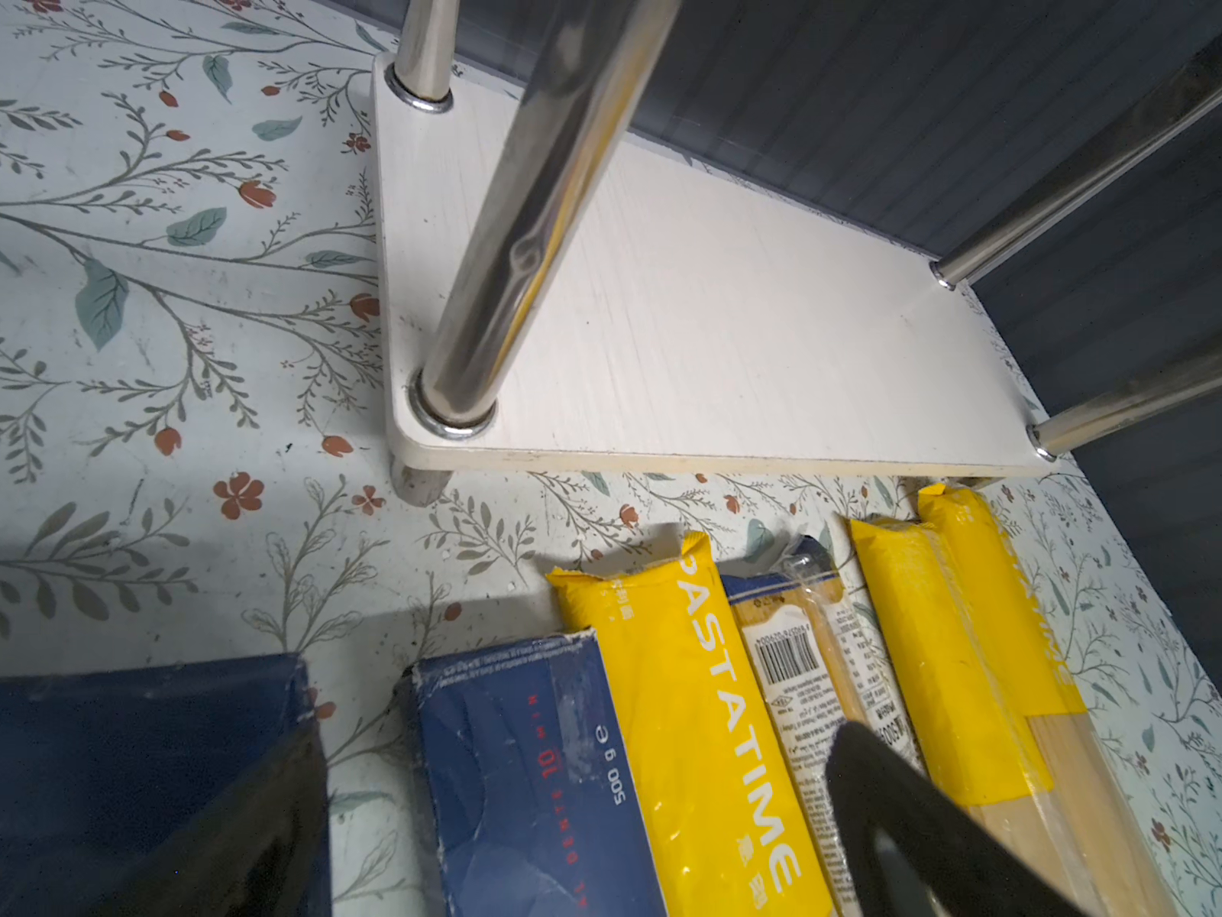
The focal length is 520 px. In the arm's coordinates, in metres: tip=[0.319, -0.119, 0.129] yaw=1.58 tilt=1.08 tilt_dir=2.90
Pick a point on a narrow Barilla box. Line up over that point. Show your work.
Narrow Barilla box: pixel (518, 778)
Where the gripper would land: (459, 777)
Offset right in the picture ~ 0.019 m
Offset up in the picture ~ 0.000 m
Picture right, in the arm's axes = (cos(yaw), sin(yaw)) = (cos(1.58), sin(1.58)) = (-0.009, 1.000)
Picture up, in the arm's axes = (-sin(yaw), cos(yaw)) = (-1.000, -0.009)
Move = offset right * picture right + offset up * picture up = 0.019 * (-0.009, 1.000) + 0.000 * (-1.000, -0.009) = (0.000, 0.019) m
Target = tip + move = (0.319, -0.119) + (0.000, 0.019) = (0.319, -0.100) m
Distance to move = sqrt(0.000**2 + 0.019**2) = 0.019 m
Lined up already (within 0.02 m)? 0.019 < 0.02, so yes
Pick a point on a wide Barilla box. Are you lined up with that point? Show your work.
Wide Barilla box: pixel (66, 763)
Where the gripper would land: (459, 777)
Offset right in the picture ~ -0.085 m
Offset up in the picture ~ 0.001 m
Picture right, in the arm's axes = (cos(yaw), sin(yaw)) = (cos(1.58), sin(1.58)) = (-0.009, 1.000)
Picture up, in the arm's axes = (-sin(yaw), cos(yaw)) = (-1.000, -0.009)
Move = offset right * picture right + offset up * picture up = -0.085 * (-0.009, 1.000) + 0.001 * (-1.000, -0.009) = (0.000, -0.085) m
Target = tip + move = (0.319, -0.119) + (0.000, -0.085) = (0.319, -0.204) m
Distance to move = sqrt(0.000**2 + (-0.085)**2) = 0.085 m
Lined up (within 0.02 m)? 0.085 >= 0.02, so no
